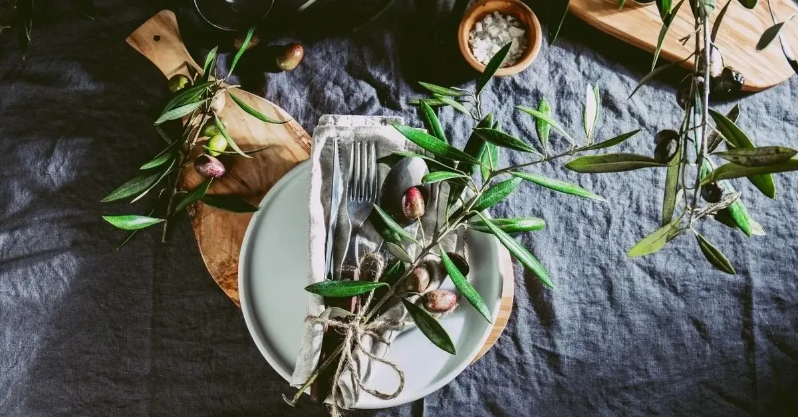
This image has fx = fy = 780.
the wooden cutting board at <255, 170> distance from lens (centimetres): 80.9
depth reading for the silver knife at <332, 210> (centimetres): 73.2
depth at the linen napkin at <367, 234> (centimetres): 74.3
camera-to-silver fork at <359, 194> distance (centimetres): 73.6
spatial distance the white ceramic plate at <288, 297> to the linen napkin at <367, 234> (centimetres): 11.0
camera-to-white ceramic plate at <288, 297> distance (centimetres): 78.3
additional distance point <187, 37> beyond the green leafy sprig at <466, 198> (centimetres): 14.0
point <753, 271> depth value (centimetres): 88.0
